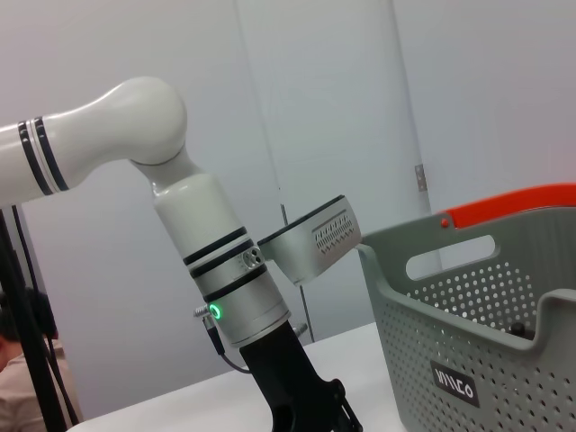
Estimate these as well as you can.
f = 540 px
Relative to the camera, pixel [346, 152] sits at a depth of 0.939 metres.
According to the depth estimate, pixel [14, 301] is 1.122 metres from the camera.
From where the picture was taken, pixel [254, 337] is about 0.439 metres away.
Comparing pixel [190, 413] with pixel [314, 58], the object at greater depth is pixel [314, 58].
